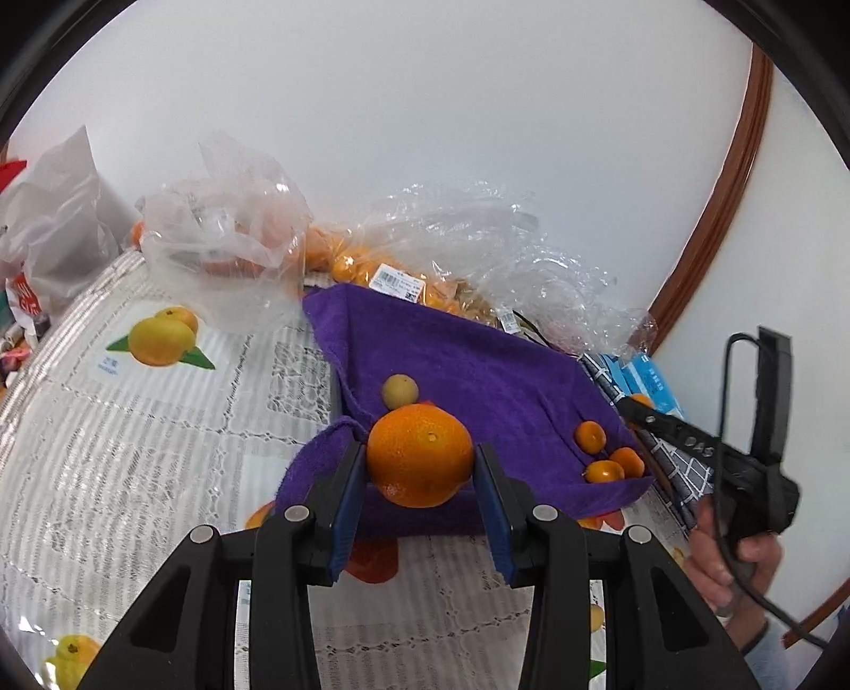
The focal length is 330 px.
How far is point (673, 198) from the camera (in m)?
0.466
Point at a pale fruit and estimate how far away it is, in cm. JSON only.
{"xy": [154, 341], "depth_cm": 17.7}
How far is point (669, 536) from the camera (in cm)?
26.0
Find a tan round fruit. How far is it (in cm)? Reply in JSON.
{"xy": [399, 391], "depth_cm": 22.6}
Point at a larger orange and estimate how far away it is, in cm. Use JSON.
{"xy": [420, 454], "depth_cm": 10.7}
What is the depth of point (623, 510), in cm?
26.8
